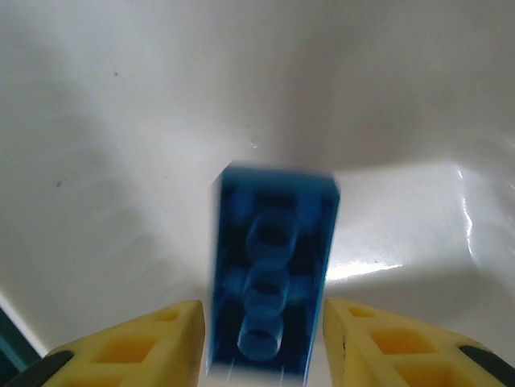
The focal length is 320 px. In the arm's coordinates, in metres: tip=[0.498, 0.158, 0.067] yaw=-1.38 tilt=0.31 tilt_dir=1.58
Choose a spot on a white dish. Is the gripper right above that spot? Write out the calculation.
White dish: at (121, 121)
Where the gripper would land: (263, 313)
Offset right in the picture ≈ -0.077 m
Offset up in the picture ≈ 0.048 m
Picture right, in the arm's axes = (cos(yaw), sin(yaw)) = (cos(-1.38), sin(-1.38)) = (0.190, -0.982)
Picture up, in the arm's axes = (-sin(yaw), cos(yaw)) = (0.982, 0.190)
Move = offset right * picture right + offset up * picture up = -0.077 * (0.190, -0.982) + 0.048 * (0.982, 0.190) = (0.033, 0.085) m
New position = tip + move = (0.498, 0.158) + (0.033, 0.085) = (0.531, 0.243) m
Distance to move = sqrt(0.033^2 + 0.085^2) = 0.091 m
Lined up (within 0.02 m)? 0.091 >= 0.02, so no
